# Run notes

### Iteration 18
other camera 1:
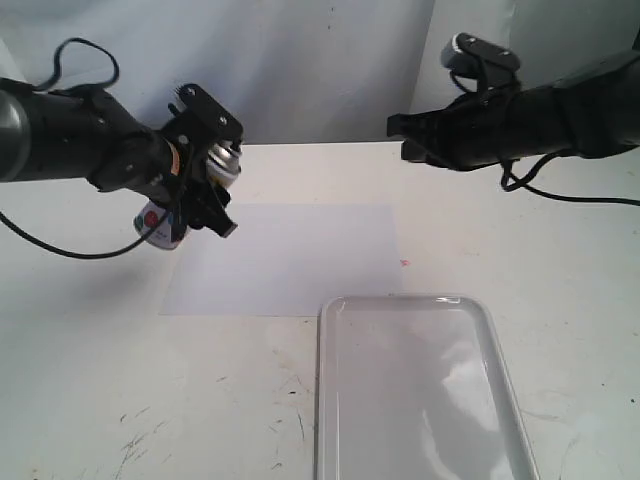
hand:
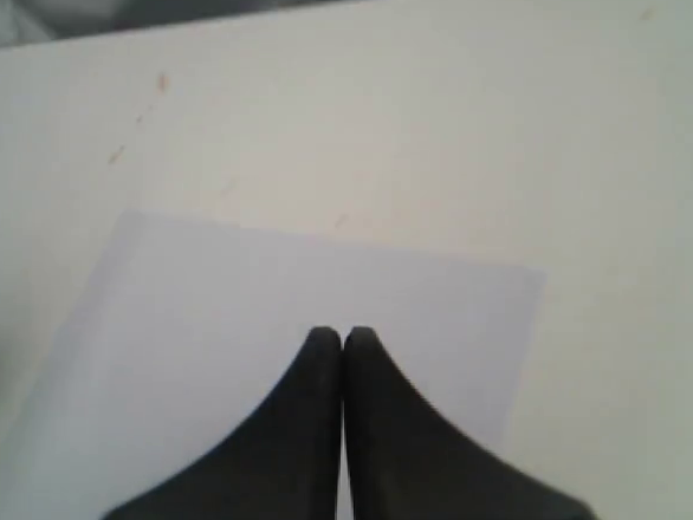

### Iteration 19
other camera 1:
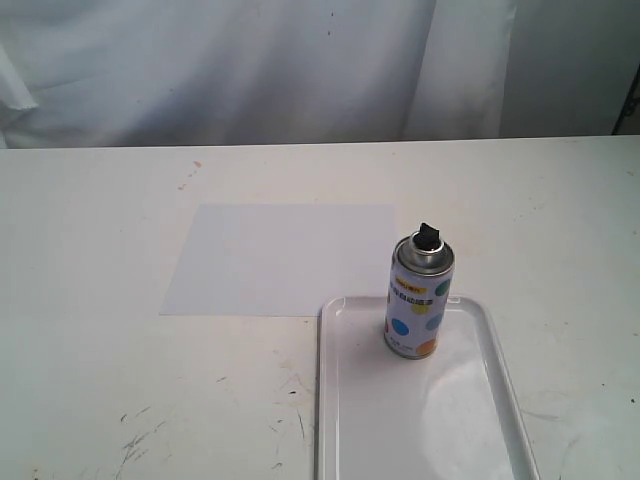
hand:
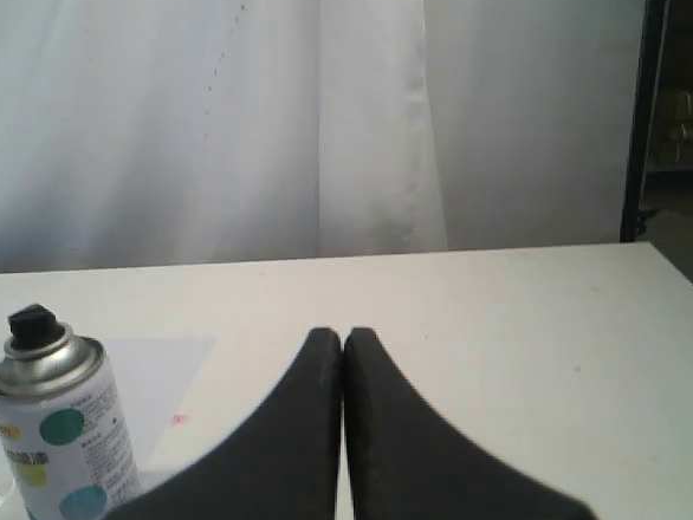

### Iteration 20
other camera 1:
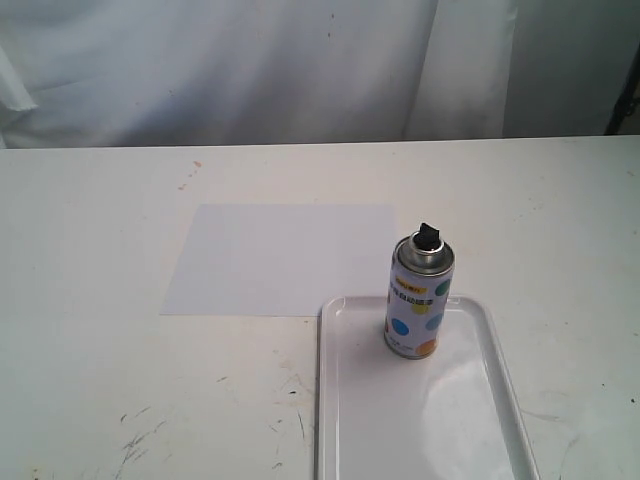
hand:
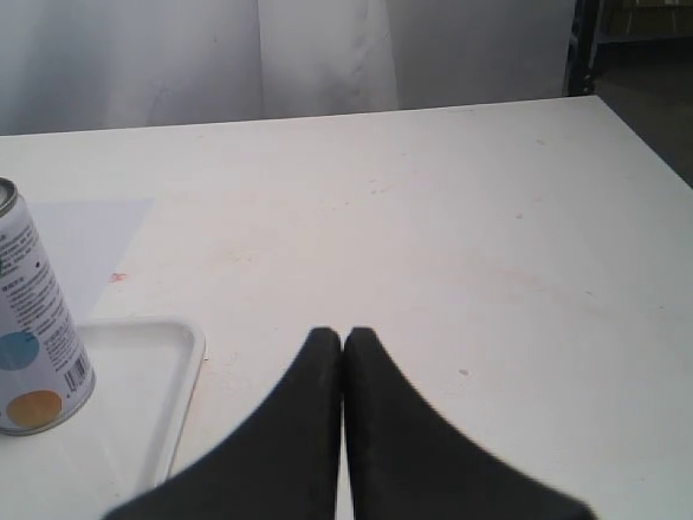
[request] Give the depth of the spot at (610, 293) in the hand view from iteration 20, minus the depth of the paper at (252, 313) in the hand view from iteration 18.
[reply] 7.6 centimeters
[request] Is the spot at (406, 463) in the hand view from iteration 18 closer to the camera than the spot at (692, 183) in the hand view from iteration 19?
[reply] yes
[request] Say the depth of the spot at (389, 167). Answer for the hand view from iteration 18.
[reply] about 32.8 centimeters
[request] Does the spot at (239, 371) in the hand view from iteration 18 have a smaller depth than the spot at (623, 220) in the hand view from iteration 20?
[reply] yes
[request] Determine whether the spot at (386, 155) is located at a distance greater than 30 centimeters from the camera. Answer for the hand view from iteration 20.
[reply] yes
